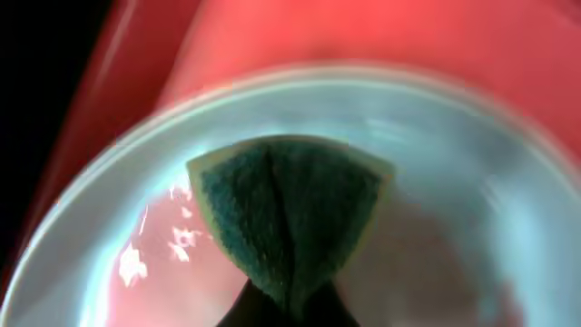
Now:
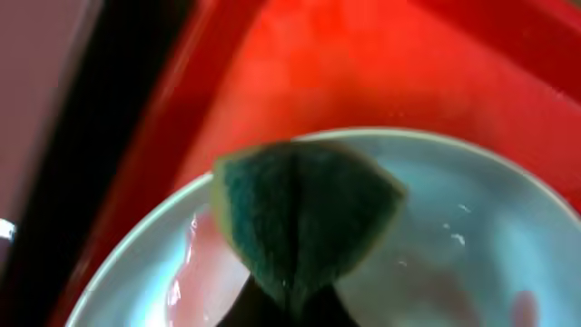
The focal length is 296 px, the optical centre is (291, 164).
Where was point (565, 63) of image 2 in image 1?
out of view
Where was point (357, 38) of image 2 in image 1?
out of view
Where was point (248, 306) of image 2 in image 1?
on the gripper
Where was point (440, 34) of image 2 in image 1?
out of view
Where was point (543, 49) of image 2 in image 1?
out of view
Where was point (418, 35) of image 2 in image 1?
out of view
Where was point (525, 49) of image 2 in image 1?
out of view
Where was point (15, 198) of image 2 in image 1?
out of view
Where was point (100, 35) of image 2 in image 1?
out of view
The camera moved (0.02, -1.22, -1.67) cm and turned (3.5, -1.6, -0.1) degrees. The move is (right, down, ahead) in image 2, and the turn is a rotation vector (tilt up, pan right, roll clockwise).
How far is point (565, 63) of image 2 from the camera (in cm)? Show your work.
Same point in image 1: out of view, so can't triangulate
Depth by eye: about 10.1 cm
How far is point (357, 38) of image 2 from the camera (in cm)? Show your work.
Same point in image 1: out of view, so can't triangulate
Depth by eye: about 10.3 cm
